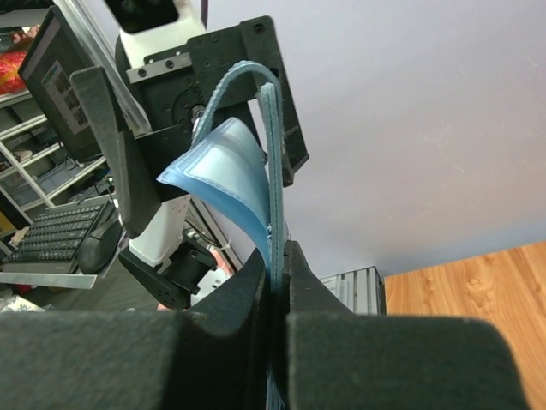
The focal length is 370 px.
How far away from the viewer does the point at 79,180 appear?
4.162 meters

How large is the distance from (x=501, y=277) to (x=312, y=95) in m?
0.470

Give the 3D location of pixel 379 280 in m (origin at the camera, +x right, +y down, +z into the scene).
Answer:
(0.229, 0.163, 0.780)

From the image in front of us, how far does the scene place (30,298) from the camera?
399.3 cm

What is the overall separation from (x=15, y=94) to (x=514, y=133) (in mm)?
4489

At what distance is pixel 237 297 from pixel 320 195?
0.673 metres

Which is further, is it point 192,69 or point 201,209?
point 201,209

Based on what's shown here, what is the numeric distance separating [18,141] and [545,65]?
452.2 cm

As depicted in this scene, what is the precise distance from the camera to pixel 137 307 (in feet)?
9.340

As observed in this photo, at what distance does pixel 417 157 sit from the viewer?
2.188ft

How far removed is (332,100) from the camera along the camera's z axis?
648mm

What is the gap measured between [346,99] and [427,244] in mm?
350

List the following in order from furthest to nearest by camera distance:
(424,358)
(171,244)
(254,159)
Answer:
(171,244), (254,159), (424,358)

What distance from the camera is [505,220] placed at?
0.689 metres

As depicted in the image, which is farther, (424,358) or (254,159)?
(254,159)

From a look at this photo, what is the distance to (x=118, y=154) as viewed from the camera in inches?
8.71

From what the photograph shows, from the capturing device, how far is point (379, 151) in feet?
2.224

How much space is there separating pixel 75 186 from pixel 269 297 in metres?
4.609

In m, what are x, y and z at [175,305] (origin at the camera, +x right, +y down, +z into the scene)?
(-0.142, 0.148, 0.550)

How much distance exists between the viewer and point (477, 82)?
0.581m

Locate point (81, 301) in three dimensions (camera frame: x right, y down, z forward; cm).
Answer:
(-171.7, 86.9, 341.8)

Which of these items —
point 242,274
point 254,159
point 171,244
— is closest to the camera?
point 242,274

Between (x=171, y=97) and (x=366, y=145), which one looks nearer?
(x=171, y=97)
